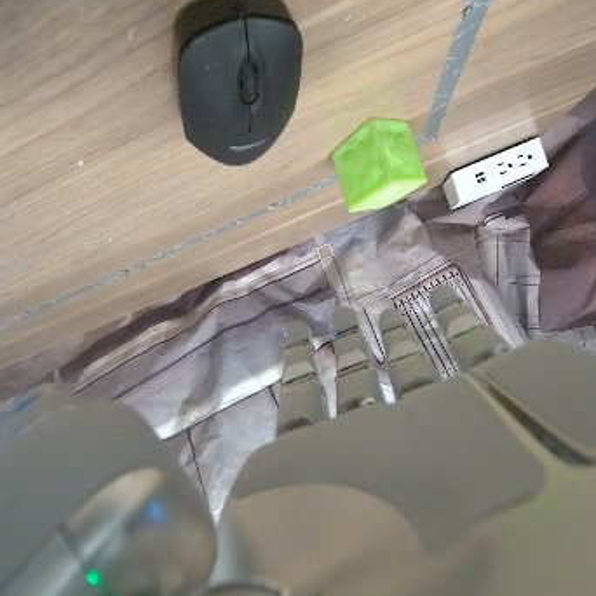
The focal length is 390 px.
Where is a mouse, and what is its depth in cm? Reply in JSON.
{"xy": [239, 42], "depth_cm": 15.7}
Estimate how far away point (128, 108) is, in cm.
19.7
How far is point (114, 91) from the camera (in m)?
0.182
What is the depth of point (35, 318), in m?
0.516
